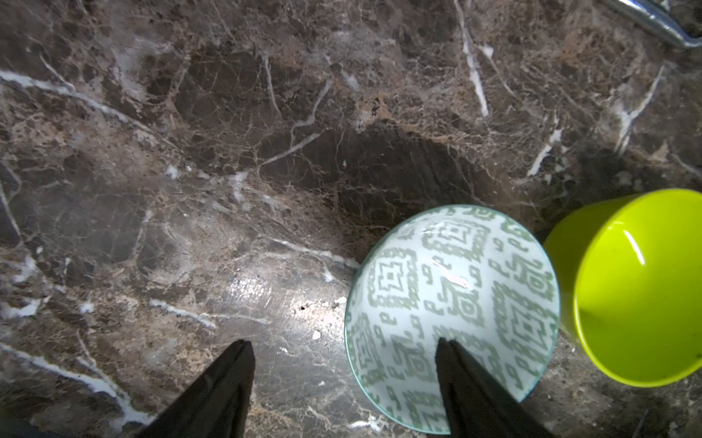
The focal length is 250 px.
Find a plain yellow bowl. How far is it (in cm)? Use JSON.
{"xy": [625, 248], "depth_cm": 18.6}
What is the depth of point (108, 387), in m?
0.17
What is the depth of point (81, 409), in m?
0.17
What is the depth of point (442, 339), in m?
0.09
